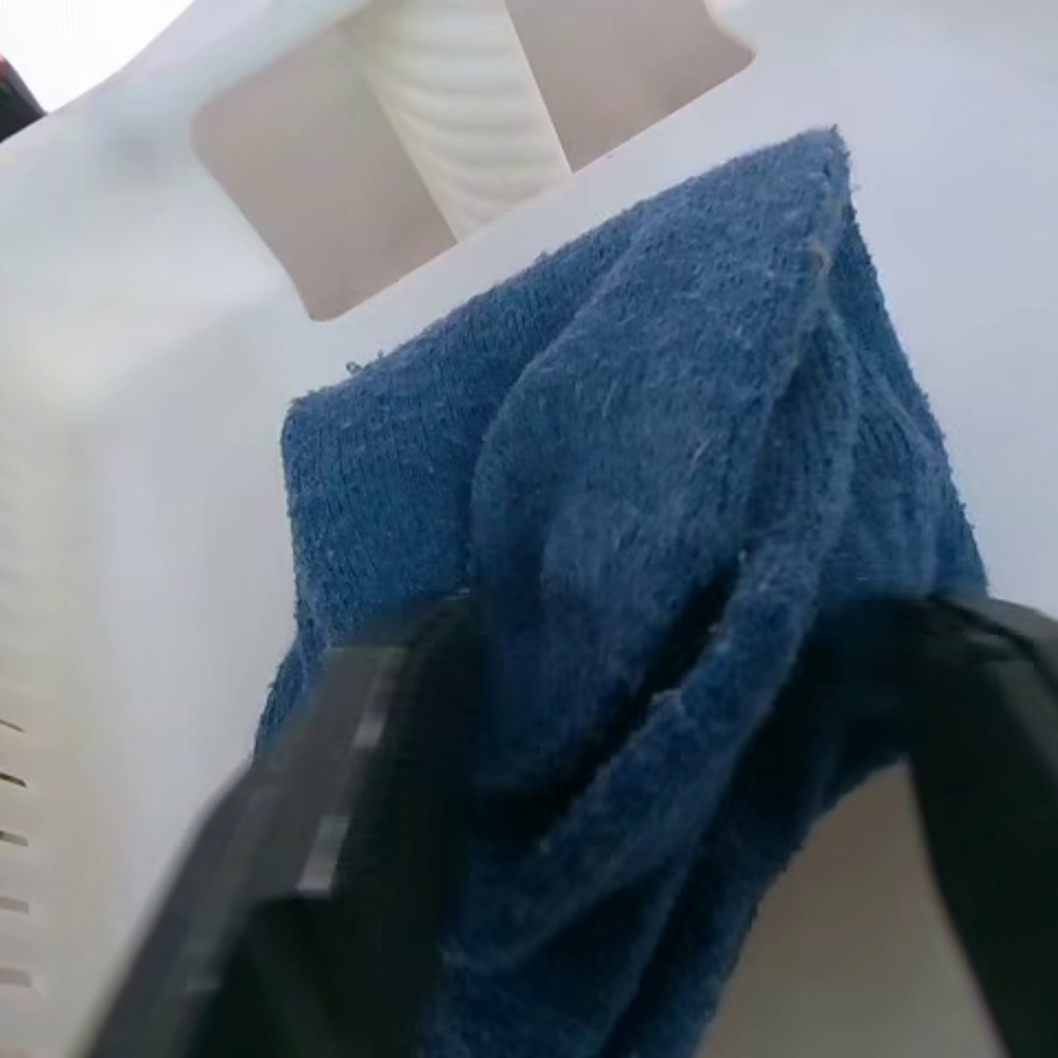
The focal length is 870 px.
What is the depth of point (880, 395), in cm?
9.5
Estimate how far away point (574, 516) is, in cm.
8.8
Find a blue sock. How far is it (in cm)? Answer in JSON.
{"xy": [633, 488], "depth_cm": 8.4}
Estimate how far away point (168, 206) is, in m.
0.165
